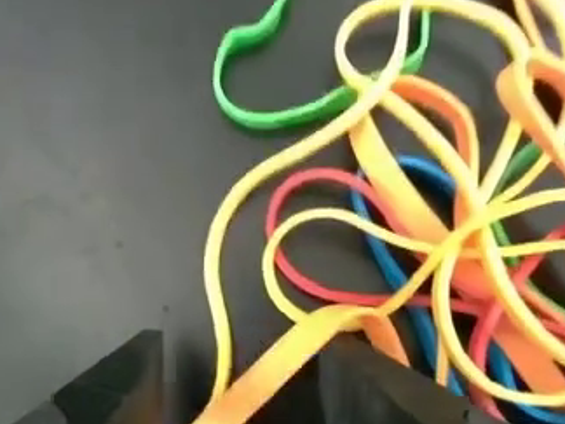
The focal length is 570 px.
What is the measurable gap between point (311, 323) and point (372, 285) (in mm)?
20

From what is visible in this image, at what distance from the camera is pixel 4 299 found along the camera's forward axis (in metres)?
0.122

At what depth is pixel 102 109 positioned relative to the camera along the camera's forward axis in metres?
0.133

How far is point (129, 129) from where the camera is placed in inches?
5.21

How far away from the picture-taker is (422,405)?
0.247ft

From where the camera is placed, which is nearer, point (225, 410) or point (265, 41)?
point (225, 410)

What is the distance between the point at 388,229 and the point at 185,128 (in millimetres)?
51

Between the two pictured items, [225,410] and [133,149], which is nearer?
[225,410]

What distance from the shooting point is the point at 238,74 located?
136 millimetres

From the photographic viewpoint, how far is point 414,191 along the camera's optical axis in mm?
118

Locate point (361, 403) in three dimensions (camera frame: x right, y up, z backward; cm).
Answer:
(1.2, -2.9, -8.6)

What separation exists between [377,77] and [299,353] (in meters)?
0.063

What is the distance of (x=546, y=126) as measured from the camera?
0.116 m

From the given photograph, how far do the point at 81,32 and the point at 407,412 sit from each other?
0.116 meters

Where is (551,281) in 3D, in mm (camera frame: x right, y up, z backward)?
(54, -15, -123)

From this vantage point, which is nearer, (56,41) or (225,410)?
(225,410)

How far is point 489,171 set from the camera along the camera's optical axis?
0.119 m
